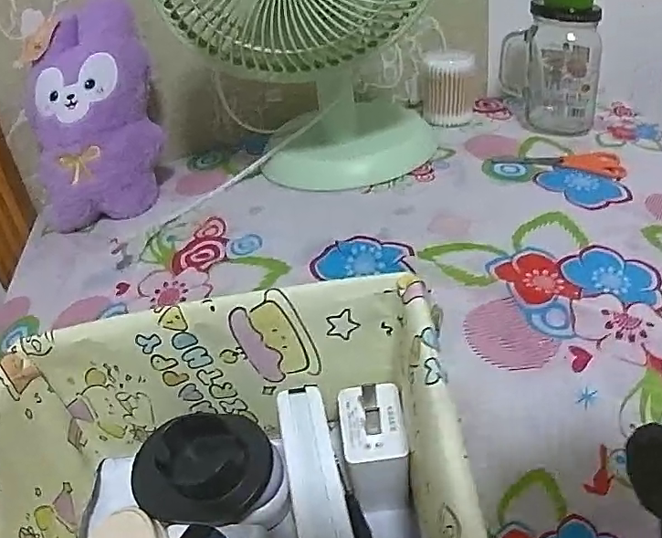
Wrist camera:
Please compare the spot at x=418, y=192 and the white charger at x=373, y=447 and say which is nearer to the camera. Reply in plain English.
Weighing the spot at x=418, y=192 against the white charger at x=373, y=447 for camera distance, the nearer is the white charger at x=373, y=447.

Say how far the black-capped bottle at x=205, y=474 is from the flat white case at x=329, y=523. In cm, please. Reply in plain English.
The Euclidean distance from the black-capped bottle at x=205, y=474 to the flat white case at x=329, y=523 measures 5.9 cm.

Estimate the camera's range to the black-capped bottle at x=205, y=474. In cm, please. Reply in plain English.
In camera coordinates, the black-capped bottle at x=205, y=474 has a depth of 21.8 cm.

Depth-wise, the spot at x=178, y=226 or the flat white case at x=329, y=523: which comes first? Reply in plain English.
Between the flat white case at x=329, y=523 and the spot at x=178, y=226, the nearer to the camera turns out to be the flat white case at x=329, y=523.

What's the spatial distance between the spot at x=418, y=192 and the white charger at x=373, y=447? In cm, please. Reply in plain English.
The 3D distance between the spot at x=418, y=192 and the white charger at x=373, y=447 comes to 30.1 cm.

